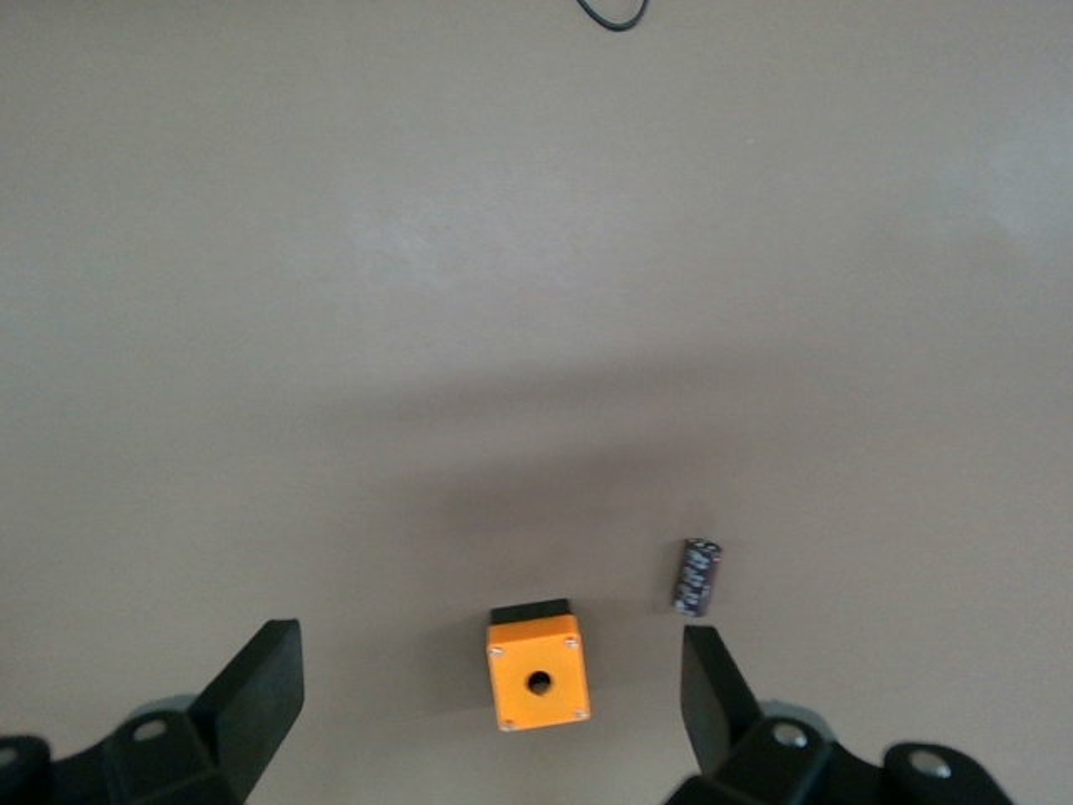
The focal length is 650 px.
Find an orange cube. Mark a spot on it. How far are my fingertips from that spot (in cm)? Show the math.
Where the fingertips would meet: pixel (498, 641), depth ≈ 16.4 cm
Orange cube: pixel (537, 668), depth ≈ 52.1 cm
Forward = object depth - fingertip depth = 52.1 - 16.4 = 35.7 cm
Right of the fingertips ≈ 0.8 cm
Down from the fingertips ≈ 15.2 cm
Distance = √(forward² + right² + down²) = √(35.7² + 0.8² + 15.2²) = 38.8 cm
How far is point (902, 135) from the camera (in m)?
0.531
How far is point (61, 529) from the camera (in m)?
0.535
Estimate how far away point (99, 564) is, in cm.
54.2
